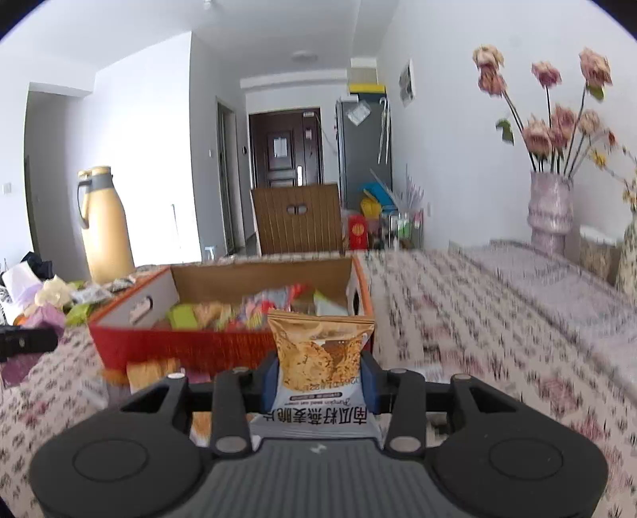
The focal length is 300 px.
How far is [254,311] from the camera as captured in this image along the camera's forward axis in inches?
14.20

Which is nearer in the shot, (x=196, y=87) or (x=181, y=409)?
(x=181, y=409)

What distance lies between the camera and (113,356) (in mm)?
285

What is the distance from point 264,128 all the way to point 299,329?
5082mm

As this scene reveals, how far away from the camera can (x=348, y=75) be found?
139.63 inches

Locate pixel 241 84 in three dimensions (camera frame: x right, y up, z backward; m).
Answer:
(-1.230, 3.229, -3.775)

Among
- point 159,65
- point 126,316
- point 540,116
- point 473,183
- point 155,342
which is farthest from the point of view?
point 159,65

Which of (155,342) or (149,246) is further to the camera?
(149,246)

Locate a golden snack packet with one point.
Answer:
(319, 351)

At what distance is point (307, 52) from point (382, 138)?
5.655ft

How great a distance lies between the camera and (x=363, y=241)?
2020mm

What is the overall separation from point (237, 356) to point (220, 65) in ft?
13.627

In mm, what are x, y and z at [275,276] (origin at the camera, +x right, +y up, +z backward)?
(-71, 19, -481)

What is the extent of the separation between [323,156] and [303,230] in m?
3.746

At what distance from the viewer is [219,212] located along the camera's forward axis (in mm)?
3404

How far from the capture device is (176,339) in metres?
0.266

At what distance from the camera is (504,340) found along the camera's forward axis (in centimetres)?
32.8

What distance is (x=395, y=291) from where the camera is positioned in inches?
20.05
